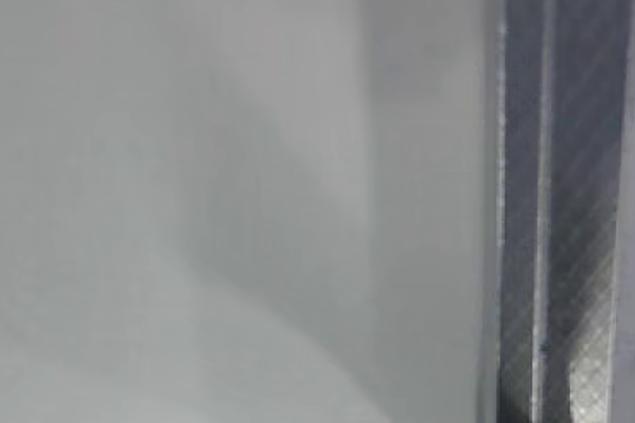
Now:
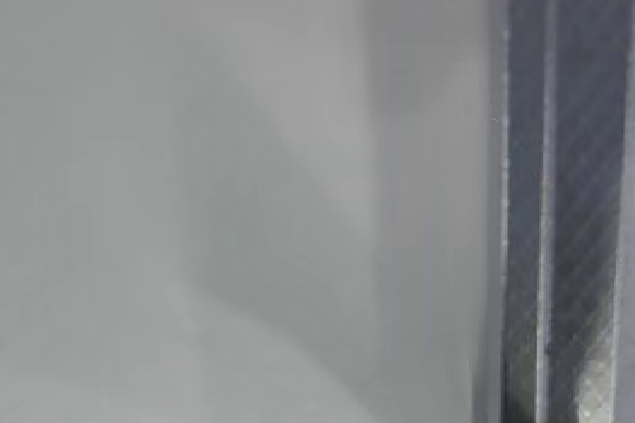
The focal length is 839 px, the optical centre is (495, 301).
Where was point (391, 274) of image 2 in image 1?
[384, 260]
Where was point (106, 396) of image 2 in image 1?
[95, 381]
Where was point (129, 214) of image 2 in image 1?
[115, 197]
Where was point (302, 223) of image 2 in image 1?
[293, 207]
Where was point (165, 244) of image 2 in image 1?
[153, 227]
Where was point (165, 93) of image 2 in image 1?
[151, 72]
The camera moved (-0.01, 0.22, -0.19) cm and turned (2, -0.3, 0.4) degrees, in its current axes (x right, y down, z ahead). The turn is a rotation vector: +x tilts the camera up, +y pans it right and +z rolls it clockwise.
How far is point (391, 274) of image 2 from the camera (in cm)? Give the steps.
Same point in image 1: (384, 260)
Lens distortion: small
Corrected for the turn = (384, 260) rotated by (-2, 0.3, -0.4) degrees = (388, 290)
Disparity in y = 290 − 274 = 16 px
Pixels from centre = 290 − 301 = -11 px
Depth = (focal length × move down − pixels from centre × move ahead) / disparity = (839 × 0.22 − (-11) × (-0.19)) / 16 = (184.58 − 2.09) / 16 = 182.49 / 16 = 11.4 cm
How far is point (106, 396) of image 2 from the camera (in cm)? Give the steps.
Same point in image 1: (95, 381)
Lens distortion: small
Corrected for the turn = (95, 381) rotated by (-2, 0.3, -0.4) degrees = (99, 413)
Disparity in y = 413 − 396 = 17 px
Pixels from centre = 413 − 301 = 112 px
Depth = (focal length × move down − pixels from centre × move ahead) / disparity = (839 × 0.22 − 112 × (-0.19)) / 17 = (184.58 − (-21.28)) / 17 = 205.86 / 17 = 12.1 cm
